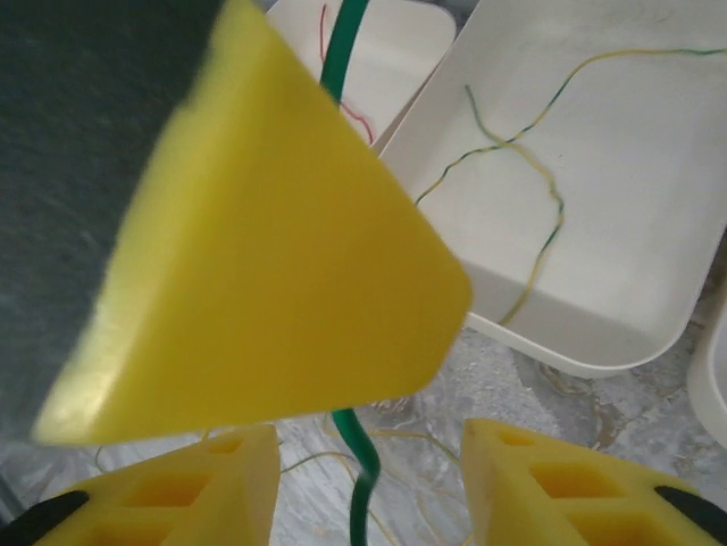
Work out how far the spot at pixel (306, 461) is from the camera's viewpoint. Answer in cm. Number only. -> 38.1
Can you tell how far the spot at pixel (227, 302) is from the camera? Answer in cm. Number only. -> 3.4
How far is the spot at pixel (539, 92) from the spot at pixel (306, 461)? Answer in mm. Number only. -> 420
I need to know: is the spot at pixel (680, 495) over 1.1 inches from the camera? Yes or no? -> Yes.
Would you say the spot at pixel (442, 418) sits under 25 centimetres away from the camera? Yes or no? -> No.
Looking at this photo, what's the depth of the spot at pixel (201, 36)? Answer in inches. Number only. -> 1.2
